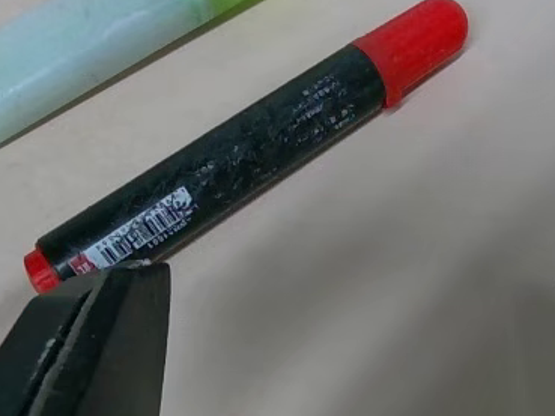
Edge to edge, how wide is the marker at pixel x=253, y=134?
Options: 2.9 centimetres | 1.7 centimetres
1.7 centimetres
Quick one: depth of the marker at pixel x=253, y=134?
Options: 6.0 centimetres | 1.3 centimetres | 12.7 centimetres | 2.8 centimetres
12.7 centimetres
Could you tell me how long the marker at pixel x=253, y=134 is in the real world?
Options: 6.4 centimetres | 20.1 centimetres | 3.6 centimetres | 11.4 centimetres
11.4 centimetres
